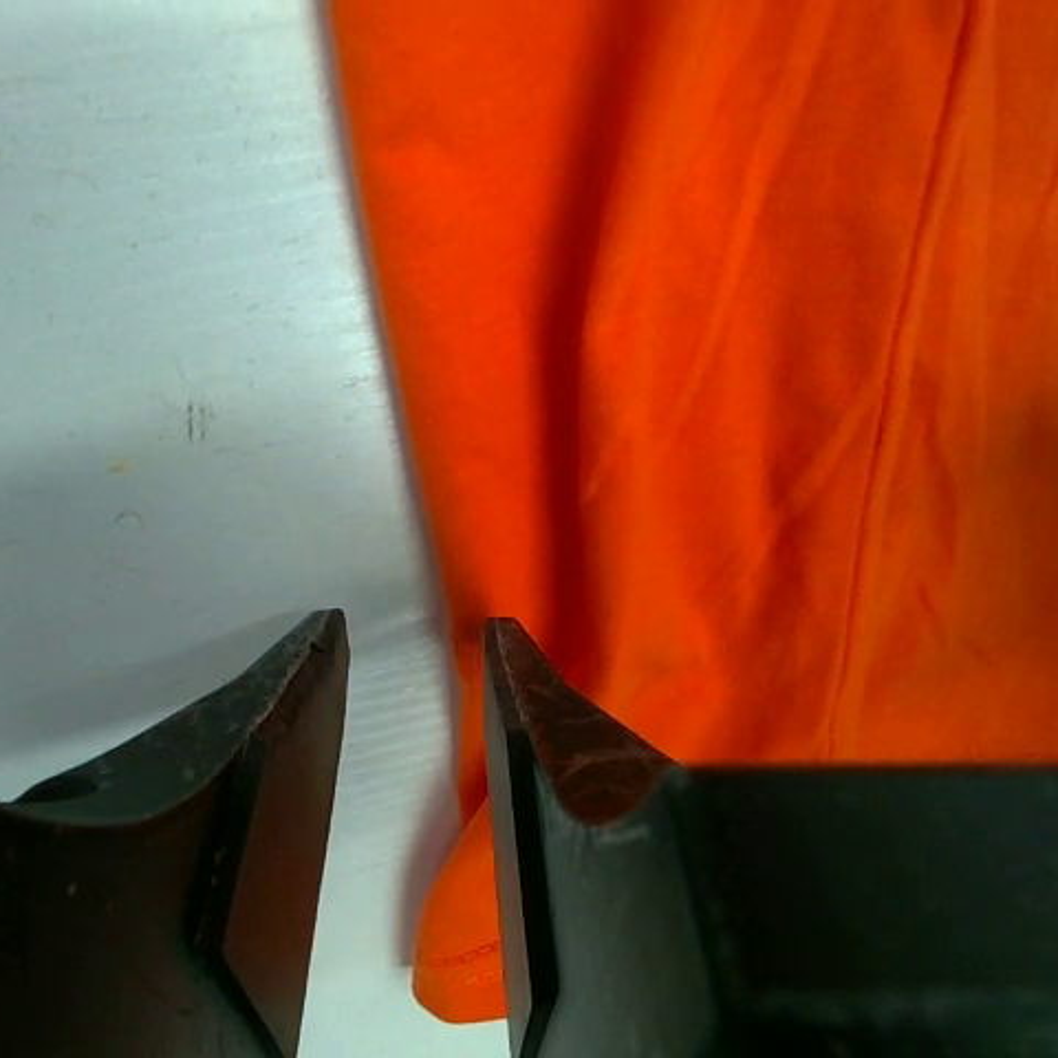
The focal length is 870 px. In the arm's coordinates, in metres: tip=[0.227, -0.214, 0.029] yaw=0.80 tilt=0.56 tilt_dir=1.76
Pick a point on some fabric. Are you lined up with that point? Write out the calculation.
Fabric: at (774, 296)
Spot straight below the gripper: (386, 594)
Offset right in the image ≈ 0.067 m
Offset up in the image ≈ 0.053 m
Image right, in the arm's axes = (cos(yaw), sin(yaw)) = (cos(0.80), sin(0.80)) = (0.697, 0.717)
Image up, in the arm's axes = (-sin(yaw), cos(yaw)) = (-0.717, 0.697)
Move = offset right * image right + offset up * image up = 0.067 * (0.697, 0.717) + 0.053 * (-0.717, 0.697) = (0.009, 0.085) m
Goal = tip + move = (0.227, -0.214) + (0.009, 0.085) = (0.236, -0.129) m
Distance to move = sqrt(0.009^2 + 0.085^2) = 0.085 m
Lined up (within 0.02 m)? 0.085 >= 0.02, so no
